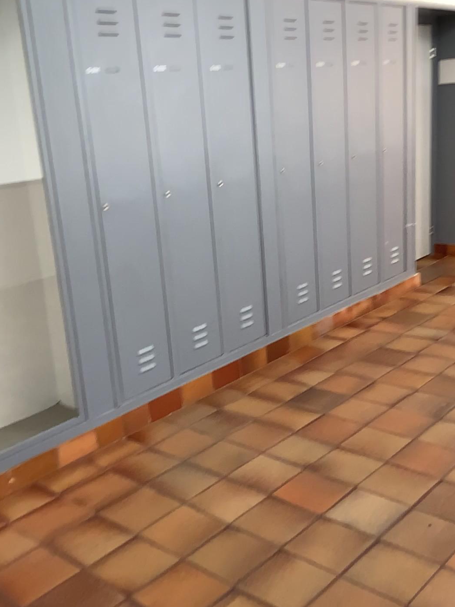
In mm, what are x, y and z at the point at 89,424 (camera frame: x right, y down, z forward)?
(-659, 576, 3307)

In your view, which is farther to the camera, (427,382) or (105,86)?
(427,382)

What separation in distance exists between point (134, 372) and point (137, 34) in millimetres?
1669

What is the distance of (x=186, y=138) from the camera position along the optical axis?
3624 millimetres

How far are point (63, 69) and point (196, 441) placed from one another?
1839 mm

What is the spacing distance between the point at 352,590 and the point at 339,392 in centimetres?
165

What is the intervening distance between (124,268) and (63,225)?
1.37ft

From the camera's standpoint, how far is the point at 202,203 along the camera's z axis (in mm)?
3782

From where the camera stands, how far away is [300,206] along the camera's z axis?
177 inches

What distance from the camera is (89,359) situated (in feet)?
10.7

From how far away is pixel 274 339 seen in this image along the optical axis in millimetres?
4473

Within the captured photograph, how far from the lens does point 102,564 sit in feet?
8.31

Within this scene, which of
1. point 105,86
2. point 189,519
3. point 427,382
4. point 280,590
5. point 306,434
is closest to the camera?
point 280,590

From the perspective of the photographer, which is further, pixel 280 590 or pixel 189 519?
pixel 189 519

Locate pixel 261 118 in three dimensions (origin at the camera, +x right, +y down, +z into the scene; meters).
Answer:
(0.20, -1.09, 4.07)

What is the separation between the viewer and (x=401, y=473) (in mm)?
3004

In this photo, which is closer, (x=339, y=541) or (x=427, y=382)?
(x=339, y=541)

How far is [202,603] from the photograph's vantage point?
2.30 metres

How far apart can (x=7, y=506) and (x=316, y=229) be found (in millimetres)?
2683

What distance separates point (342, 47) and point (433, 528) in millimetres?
3266

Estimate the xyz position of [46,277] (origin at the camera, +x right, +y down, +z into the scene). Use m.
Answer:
(-0.92, -0.13, 3.50)

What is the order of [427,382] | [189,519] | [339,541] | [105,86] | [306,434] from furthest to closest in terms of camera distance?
[427,382] > [306,434] > [105,86] > [189,519] > [339,541]

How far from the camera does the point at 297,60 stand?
427 centimetres
